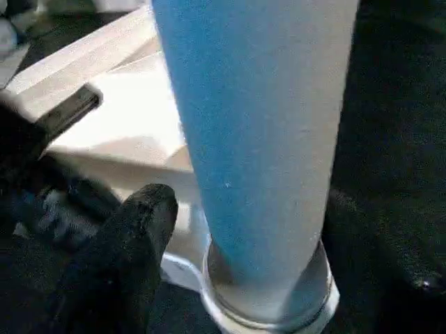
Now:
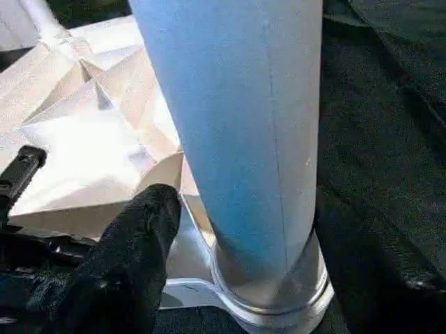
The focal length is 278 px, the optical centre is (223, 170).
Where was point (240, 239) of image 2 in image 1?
on the gripper
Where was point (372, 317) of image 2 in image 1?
on the gripper
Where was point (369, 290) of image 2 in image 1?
on the gripper
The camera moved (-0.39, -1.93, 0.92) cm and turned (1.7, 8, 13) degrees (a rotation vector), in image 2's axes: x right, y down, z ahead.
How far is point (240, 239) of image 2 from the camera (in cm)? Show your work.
Match in image 1: it moves with the camera, so can't triangulate
Depth by eye ≈ 8.2 cm
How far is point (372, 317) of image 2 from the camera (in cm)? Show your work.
Match in image 1: it moves with the camera, so can't triangulate
Depth by eye ≈ 6.3 cm
